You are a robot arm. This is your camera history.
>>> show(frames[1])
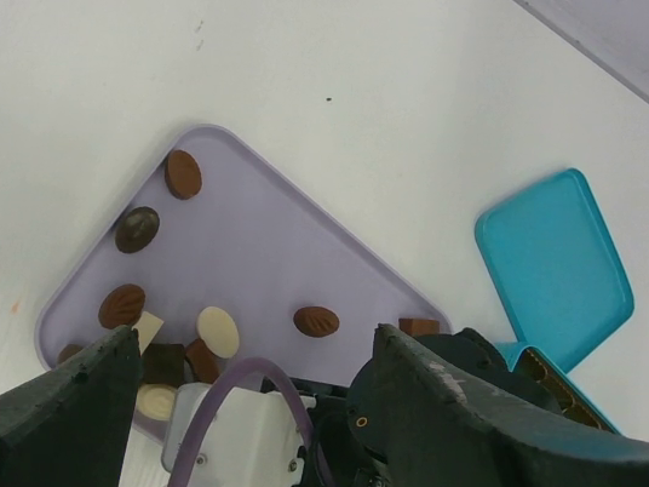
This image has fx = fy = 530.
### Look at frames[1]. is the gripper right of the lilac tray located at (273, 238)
No

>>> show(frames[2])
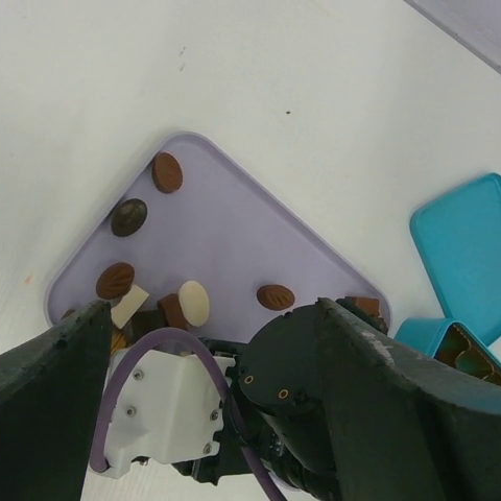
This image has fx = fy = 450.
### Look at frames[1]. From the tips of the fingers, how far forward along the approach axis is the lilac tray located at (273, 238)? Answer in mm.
208 mm

